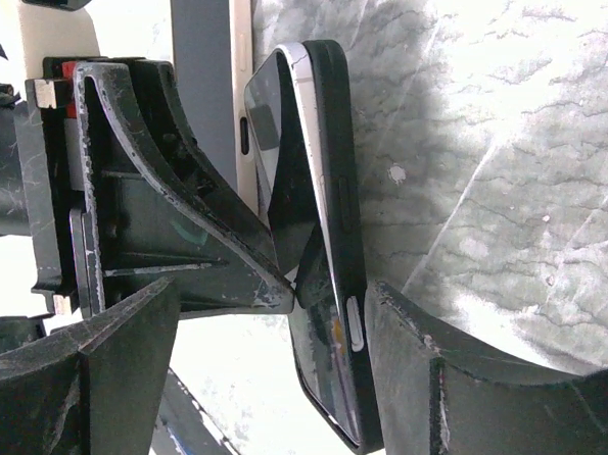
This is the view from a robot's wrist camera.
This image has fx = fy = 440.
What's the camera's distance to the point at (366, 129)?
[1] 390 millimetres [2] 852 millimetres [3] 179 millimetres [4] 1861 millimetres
3
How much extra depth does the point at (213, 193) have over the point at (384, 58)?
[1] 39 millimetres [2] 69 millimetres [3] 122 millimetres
1
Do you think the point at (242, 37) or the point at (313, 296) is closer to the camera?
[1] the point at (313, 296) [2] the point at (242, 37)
1
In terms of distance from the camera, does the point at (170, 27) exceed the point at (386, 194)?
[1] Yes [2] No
1
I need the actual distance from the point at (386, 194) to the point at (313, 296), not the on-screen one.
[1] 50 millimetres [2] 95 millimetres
1
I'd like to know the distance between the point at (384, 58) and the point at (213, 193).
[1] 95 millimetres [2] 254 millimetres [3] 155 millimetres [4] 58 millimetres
1
